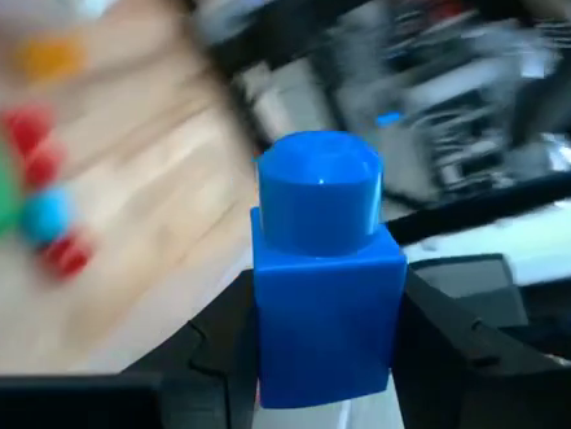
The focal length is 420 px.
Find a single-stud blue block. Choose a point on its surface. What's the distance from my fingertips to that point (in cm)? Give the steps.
Where the fingertips would meet: at (317, 286), depth ≈ 11.0 cm
Single-stud blue block: at (330, 261), depth ≈ 7.8 cm
Ahead = object depth - fingertip depth = 7.8 - 11.0 = -3.2 cm
Right of the fingertips ≈ 0.0 cm
Down from the fingertips ≈ -1.0 cm
Straight-line distance = sqrt(ahead^2 + right^2 + down^2) = sqrt((-3.2)^2 + 0.0^2 + (-1.0)^2) = 3.4 cm
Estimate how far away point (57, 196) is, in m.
0.320
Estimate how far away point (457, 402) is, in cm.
6.3
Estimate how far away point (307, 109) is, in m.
1.080
